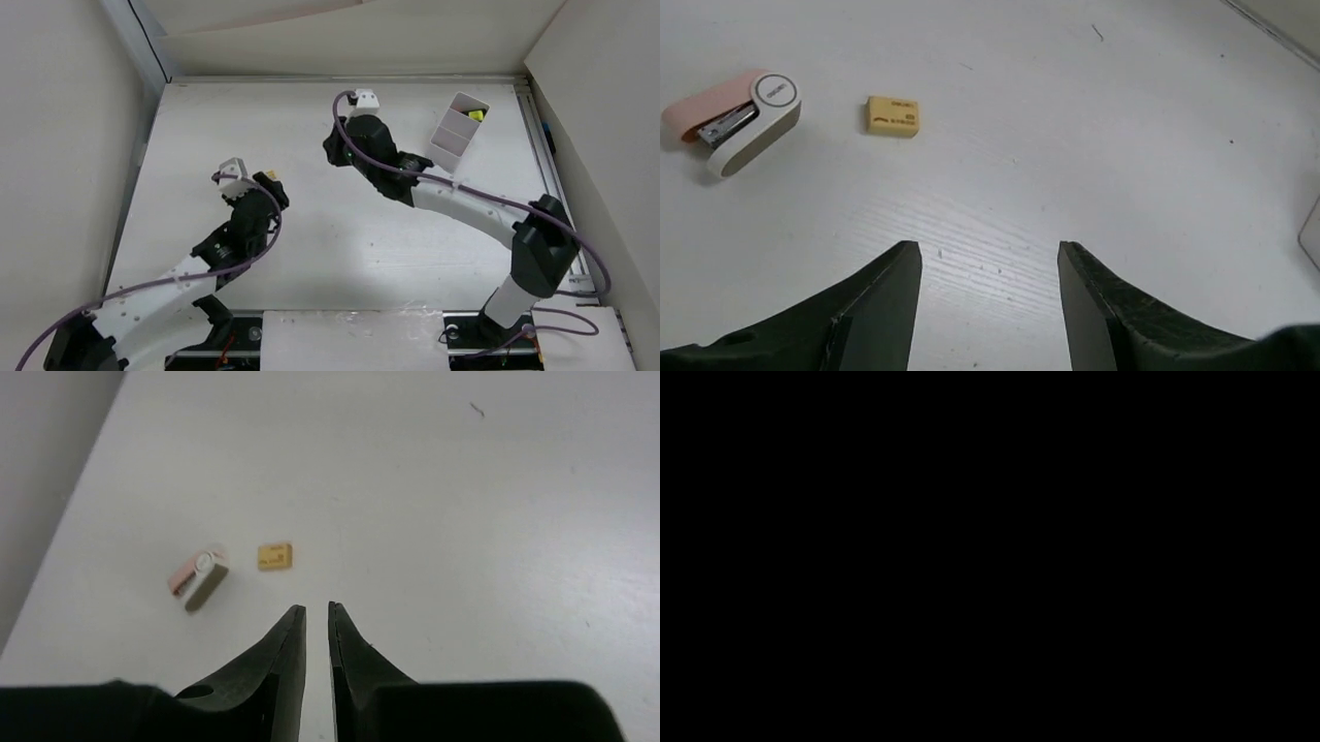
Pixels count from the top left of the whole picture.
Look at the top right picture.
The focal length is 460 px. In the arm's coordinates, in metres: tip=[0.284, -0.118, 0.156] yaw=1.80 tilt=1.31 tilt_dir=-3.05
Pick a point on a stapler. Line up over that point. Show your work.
Stapler: pixel (739, 123)
Where the gripper would land: (880, 312)
Offset right in the image ≈ -0.092 m
Offset up in the image ≈ 0.091 m
Image right, in the arm's axes = (cos(yaw), sin(yaw)) = (cos(1.80), sin(1.80)) = (-0.227, 0.974)
Image up, in the arm's axes = (-sin(yaw), cos(yaw)) = (-0.974, -0.227)
Move = offset right · image right + offset up · image up = -0.092 · (-0.227, 0.974) + 0.091 · (-0.974, -0.227) = (-0.068, -0.110) m
Goal = tip + move = (0.284, -0.118) + (-0.068, -0.110) = (0.216, -0.228) m
Distance to move = √((-0.068)² + (-0.110)²) = 0.129 m
Lined up before the move (within 0.02 m)? 0.129 ≥ 0.02, so no
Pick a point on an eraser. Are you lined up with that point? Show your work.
Eraser: pixel (893, 114)
Where the gripper would land: (880, 312)
Offset right in the image ≈ -0.008 m (measured parallel to the ground, though from here the point appears right of the landing spot)
Offset up in the image ≈ 0.124 m
Image right, in the arm's axes = (cos(yaw), sin(yaw)) = (cos(1.80), sin(1.80)) = (-0.227, 0.974)
Image up, in the arm's axes = (-sin(yaw), cos(yaw)) = (-0.974, -0.227)
Move = offset right · image right + offset up · image up = -0.008 · (-0.227, 0.974) + 0.124 · (-0.974, -0.227) = (-0.119, -0.036) m
Goal = tip + move = (0.284, -0.118) + (-0.119, -0.036) = (0.165, -0.154) m
Distance to move = √((-0.119)² + (-0.036)²) = 0.124 m
Lined up (within 0.02 m)? 0.124 ≥ 0.02, so no
